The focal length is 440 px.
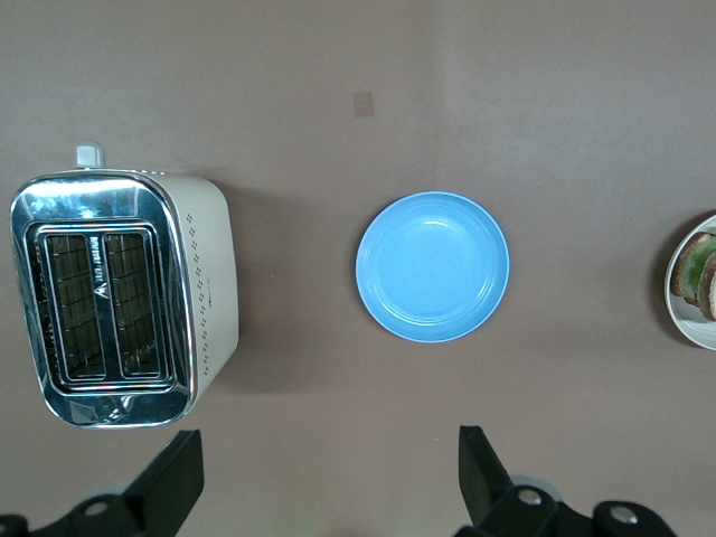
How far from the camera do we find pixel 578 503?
0.657m

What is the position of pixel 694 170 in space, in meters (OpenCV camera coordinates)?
(0.436, -0.135, 0.563)

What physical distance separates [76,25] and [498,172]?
1.794 feet

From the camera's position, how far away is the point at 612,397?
624 mm

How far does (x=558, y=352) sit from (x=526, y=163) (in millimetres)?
267

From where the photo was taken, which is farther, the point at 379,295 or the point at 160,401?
the point at 379,295

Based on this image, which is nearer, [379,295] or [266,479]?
[379,295]

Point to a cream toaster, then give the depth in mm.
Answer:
(123, 297), 408 mm

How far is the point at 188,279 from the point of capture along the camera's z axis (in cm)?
40.4

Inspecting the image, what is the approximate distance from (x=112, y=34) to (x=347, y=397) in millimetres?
552

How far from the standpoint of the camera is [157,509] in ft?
0.383

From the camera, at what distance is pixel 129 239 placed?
40.7 cm

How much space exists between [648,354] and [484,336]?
0.783 feet

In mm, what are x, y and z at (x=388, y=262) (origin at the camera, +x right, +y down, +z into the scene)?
(36, -15, 573)

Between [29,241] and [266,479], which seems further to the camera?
[266,479]

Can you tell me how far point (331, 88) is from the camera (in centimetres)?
53.5

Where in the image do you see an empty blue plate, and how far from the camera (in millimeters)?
[433, 265], 576 millimeters

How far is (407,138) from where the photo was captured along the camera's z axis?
54.9cm

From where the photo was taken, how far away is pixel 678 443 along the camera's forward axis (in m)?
0.640
